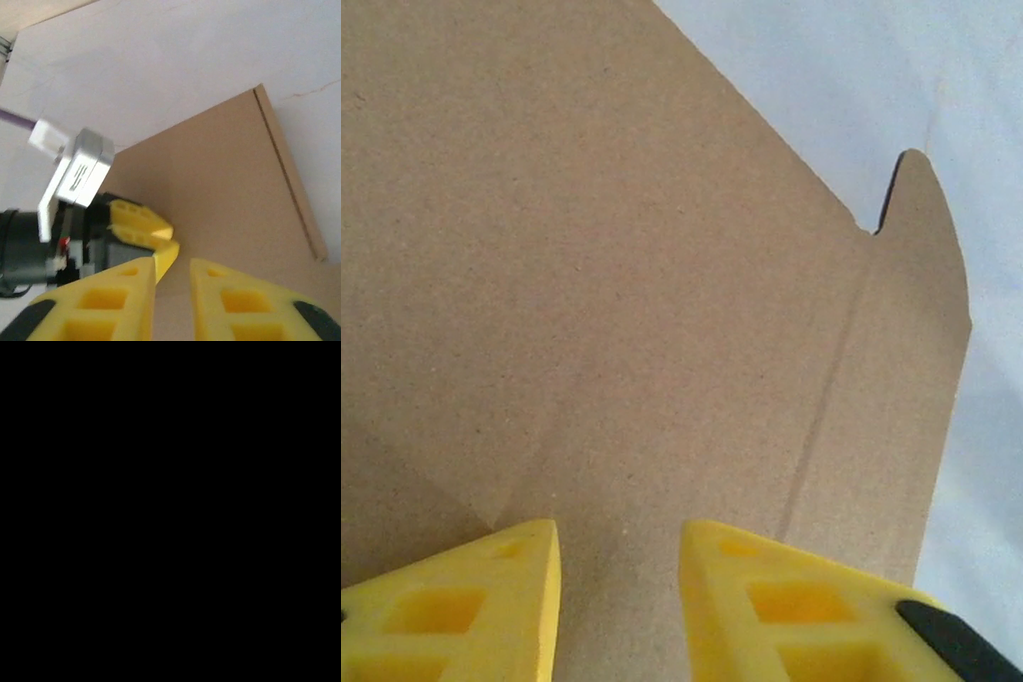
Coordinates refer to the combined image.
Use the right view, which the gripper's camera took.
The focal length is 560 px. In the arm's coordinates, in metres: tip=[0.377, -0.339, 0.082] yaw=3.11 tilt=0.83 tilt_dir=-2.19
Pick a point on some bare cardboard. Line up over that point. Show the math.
Bare cardboard: pixel (580, 256)
Where the gripper would land: (588, 541)
Gap right in the image ≈ -0.004 m
Gap up in the image ≈ 0.054 m
Image right, in the arm's axes = (cos(yaw), sin(yaw)) = (cos(3.11), sin(3.11)) = (-1.000, 0.032)
Image up, in the arm's axes = (-sin(yaw), cos(yaw)) = (-0.032, -1.000)
Move = gap right · image right + gap up · image up = -0.004 · (-1.000, 0.032) + 0.054 · (-0.032, -1.000) = (0.002, -0.054) m
Goal = tip + move = (0.377, -0.339) + (0.002, -0.054) = (0.379, -0.393) m
Distance to move = √(0.002² + (-0.054)²) = 0.054 m
Lined up before moving (within 0.02 m)? 0.054 ≥ 0.02, so no
